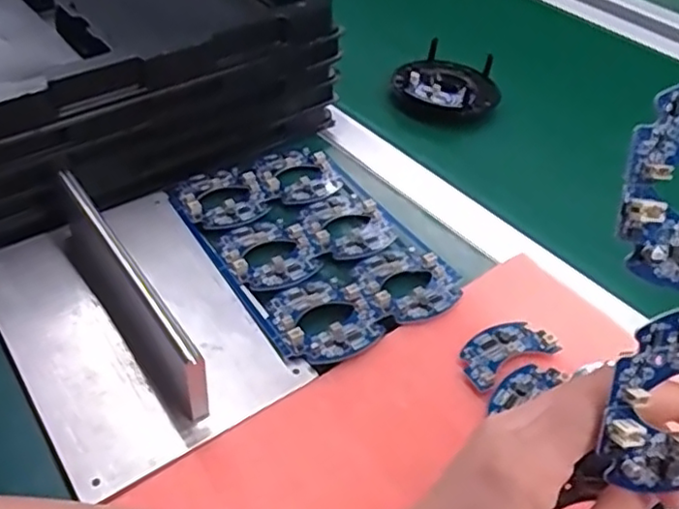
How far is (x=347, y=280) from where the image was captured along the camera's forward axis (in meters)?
0.421

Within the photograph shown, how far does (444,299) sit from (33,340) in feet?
0.822

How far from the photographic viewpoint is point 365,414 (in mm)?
354

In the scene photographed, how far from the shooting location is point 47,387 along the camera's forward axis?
0.344 meters

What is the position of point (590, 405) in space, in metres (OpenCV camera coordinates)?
(0.081, 0.049, 0.211)

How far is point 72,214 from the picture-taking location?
43.2cm

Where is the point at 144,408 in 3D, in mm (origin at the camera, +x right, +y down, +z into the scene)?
(-104, 83, 340)

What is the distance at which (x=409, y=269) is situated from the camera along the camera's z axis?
439 millimetres

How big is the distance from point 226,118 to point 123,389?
0.228 m

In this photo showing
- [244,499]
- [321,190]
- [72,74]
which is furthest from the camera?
[321,190]

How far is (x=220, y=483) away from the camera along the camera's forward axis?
0.316 m

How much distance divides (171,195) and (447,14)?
0.809 meters

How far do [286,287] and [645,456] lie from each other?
240 mm

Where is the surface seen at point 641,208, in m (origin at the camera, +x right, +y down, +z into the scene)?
(0.091, -0.014, 0.197)

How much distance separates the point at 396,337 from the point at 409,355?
0.015 m

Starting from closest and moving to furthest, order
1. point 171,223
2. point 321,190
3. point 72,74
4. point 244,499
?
1. point 244,499
2. point 72,74
3. point 171,223
4. point 321,190

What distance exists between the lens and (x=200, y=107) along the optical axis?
1.522 feet

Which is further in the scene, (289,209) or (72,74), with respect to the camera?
(289,209)

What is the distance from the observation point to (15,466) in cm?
33.7

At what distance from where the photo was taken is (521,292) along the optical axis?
417 mm

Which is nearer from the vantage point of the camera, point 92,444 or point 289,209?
point 92,444

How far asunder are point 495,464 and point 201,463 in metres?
0.161

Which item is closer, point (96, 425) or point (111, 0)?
point (96, 425)
